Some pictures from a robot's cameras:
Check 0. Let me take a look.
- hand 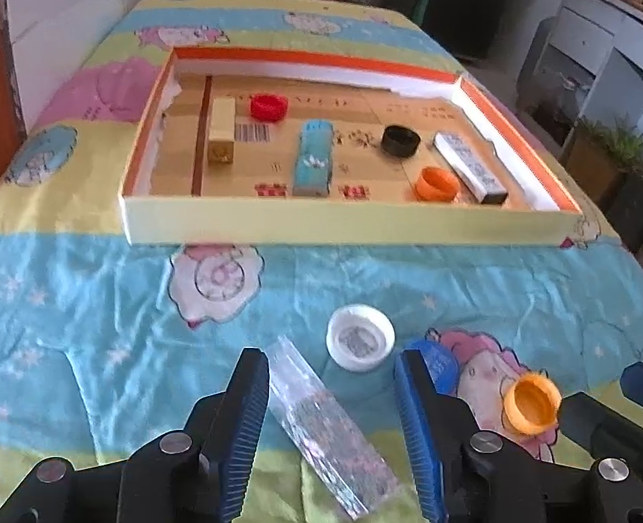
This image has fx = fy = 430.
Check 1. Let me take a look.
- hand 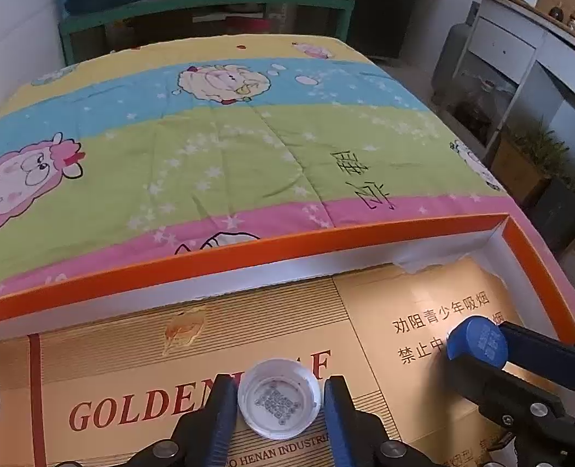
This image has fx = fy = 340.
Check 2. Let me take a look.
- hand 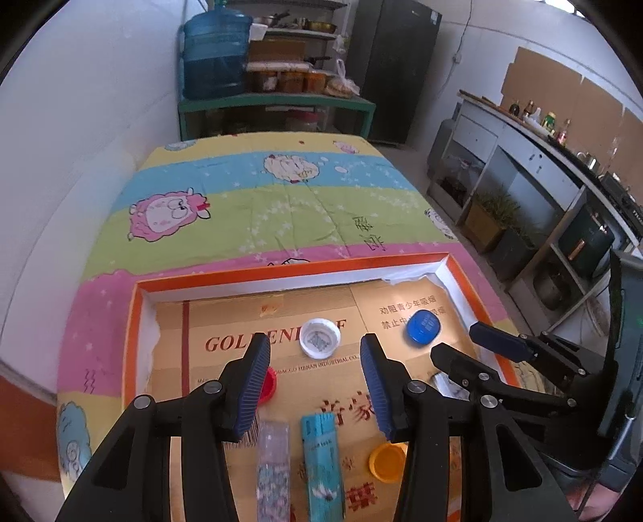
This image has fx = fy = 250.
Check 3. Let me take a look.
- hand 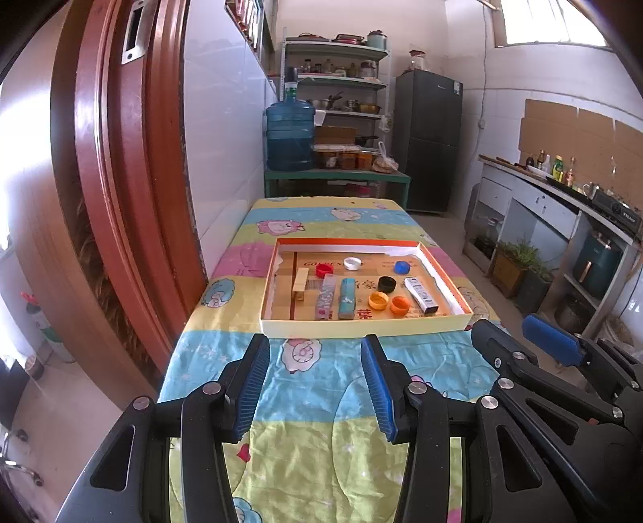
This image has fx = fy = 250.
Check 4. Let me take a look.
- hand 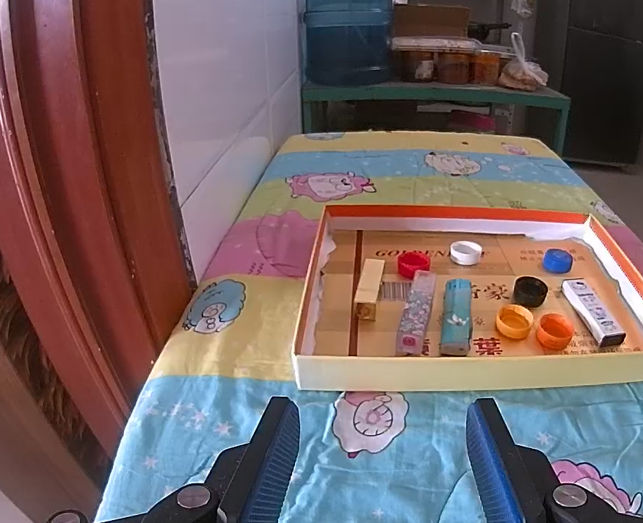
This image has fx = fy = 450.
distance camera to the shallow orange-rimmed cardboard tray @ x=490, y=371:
28.0 centimetres
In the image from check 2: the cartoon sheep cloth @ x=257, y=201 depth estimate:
30.1 centimetres
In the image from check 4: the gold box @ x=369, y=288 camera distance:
36.9 centimetres
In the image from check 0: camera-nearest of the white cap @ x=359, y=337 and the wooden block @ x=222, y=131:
The white cap
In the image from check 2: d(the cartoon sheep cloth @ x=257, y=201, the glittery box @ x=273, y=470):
28.7 centimetres
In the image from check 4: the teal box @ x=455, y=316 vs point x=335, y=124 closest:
The teal box @ x=455, y=316
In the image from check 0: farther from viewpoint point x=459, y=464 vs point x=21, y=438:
Point x=21, y=438
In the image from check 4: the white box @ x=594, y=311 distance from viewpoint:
33.2 centimetres
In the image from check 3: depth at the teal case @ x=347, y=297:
36.5 centimetres
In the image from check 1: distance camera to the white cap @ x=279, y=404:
11.1 centimetres
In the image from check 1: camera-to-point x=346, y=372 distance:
13.1 centimetres
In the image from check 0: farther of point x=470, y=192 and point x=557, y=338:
Point x=470, y=192
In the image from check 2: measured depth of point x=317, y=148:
44.6 centimetres
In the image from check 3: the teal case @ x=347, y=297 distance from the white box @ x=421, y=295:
12.4 centimetres
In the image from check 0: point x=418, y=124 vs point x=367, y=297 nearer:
Point x=367, y=297
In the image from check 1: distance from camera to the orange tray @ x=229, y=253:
13.1 centimetres
